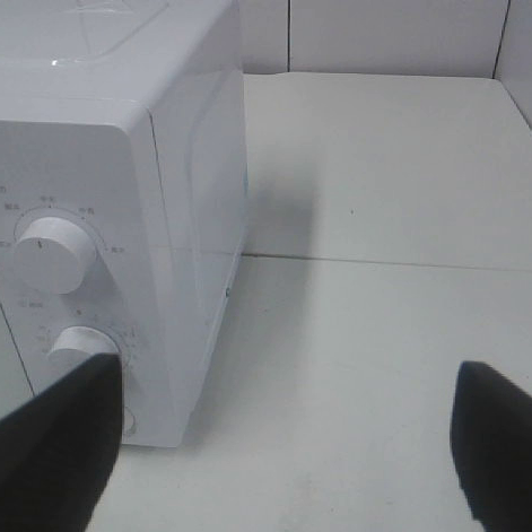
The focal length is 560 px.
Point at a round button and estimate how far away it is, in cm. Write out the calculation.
Location: (53, 254)
Edges: (34, 287), (73, 222)
Span in the image = √((73 − 34)² + (287 − 222)²) = 76 px
Real span ≈ 4.0 cm
Depth = focal length × real span ÷ span in the image = 560 × 4.0 ÷ 76 = 29.5 cm
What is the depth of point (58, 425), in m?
0.09
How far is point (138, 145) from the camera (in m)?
0.27
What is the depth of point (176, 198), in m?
0.34
